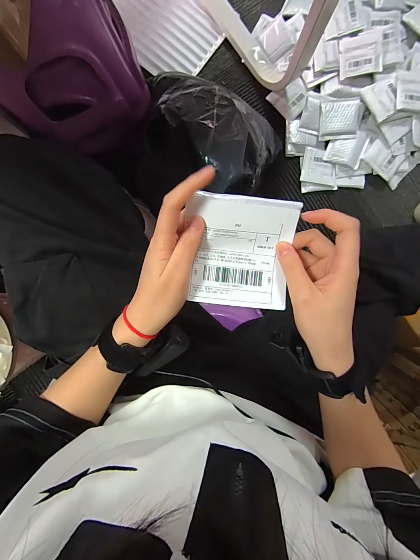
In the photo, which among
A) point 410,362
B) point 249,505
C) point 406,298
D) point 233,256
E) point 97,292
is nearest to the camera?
point 249,505

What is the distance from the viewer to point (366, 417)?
0.829 ft

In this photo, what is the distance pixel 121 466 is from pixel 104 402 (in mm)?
121

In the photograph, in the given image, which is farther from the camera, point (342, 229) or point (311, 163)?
point (311, 163)

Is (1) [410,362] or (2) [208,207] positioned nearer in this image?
(2) [208,207]

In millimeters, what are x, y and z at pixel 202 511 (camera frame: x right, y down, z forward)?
(-5, 158, 178)

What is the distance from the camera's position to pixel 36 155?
323 mm

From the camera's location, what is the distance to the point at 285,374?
0.37 meters

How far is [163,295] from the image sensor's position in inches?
8.85

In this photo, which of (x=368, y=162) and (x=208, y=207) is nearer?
(x=208, y=207)

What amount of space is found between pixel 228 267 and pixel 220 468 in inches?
6.64

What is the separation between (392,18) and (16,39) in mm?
960

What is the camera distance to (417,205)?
837mm

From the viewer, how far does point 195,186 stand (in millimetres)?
206

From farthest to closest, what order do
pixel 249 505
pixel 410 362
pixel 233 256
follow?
1. pixel 410 362
2. pixel 233 256
3. pixel 249 505

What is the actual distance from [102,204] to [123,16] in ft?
2.77

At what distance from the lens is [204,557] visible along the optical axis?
157mm

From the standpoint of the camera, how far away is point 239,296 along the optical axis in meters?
0.26

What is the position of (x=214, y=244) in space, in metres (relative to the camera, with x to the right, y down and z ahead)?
(0.004, -0.034, 0.249)

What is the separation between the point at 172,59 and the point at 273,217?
86.7cm

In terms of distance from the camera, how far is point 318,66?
30.17 inches

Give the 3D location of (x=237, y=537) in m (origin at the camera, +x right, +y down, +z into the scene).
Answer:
(0.018, 0.168, 0.170)

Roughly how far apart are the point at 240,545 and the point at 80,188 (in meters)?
0.37
